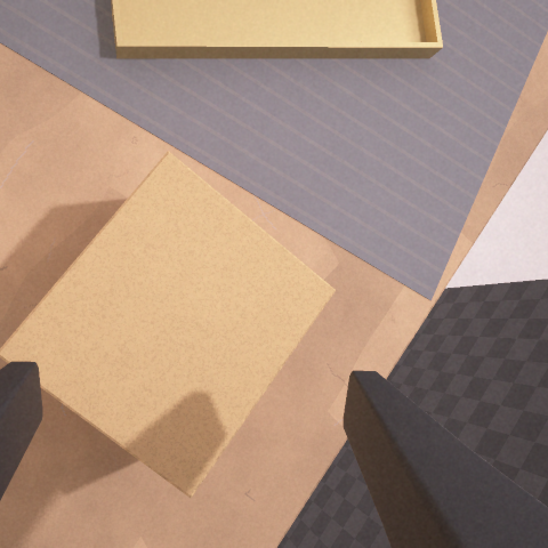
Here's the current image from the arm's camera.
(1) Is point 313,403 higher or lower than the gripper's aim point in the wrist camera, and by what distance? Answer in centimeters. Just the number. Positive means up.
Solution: -6.7
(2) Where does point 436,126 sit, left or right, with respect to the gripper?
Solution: right
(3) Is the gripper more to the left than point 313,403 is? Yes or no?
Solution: yes
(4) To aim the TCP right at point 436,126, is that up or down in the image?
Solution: up
